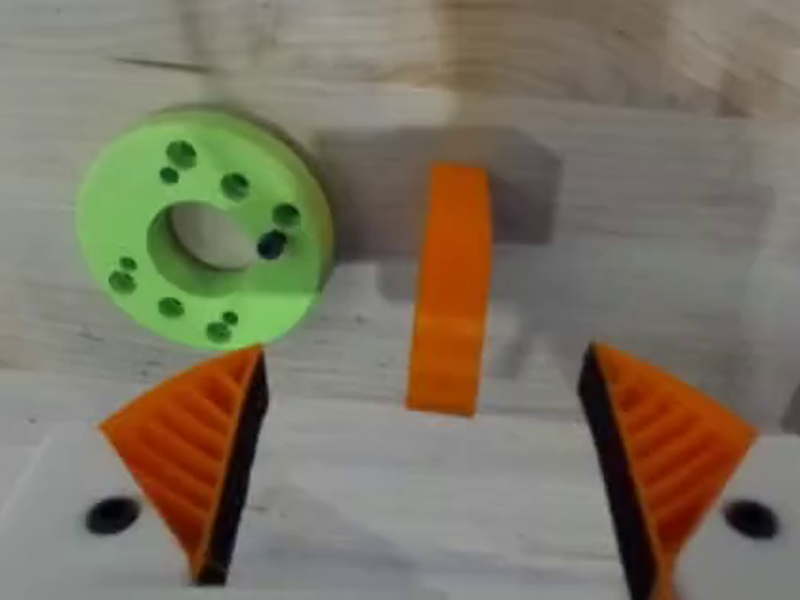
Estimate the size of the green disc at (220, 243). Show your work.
True size ≈ 8.5 cm
Edge pixels: (116, 139), (298, 320)
Apparent size = √((298 - 116)² + (320 - 139)²) = 257 px
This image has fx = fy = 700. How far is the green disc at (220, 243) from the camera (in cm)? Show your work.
Distance = focal length × true size / apparent size = 700 × 8.5 / 257 = 23.2 cm
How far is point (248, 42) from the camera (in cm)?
22.5
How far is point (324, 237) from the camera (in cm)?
24.6
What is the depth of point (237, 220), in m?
0.236
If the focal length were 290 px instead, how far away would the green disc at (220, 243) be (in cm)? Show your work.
Distance = focal length × true size / apparent size = 290 × 8.5 / 257 = 9.6 cm
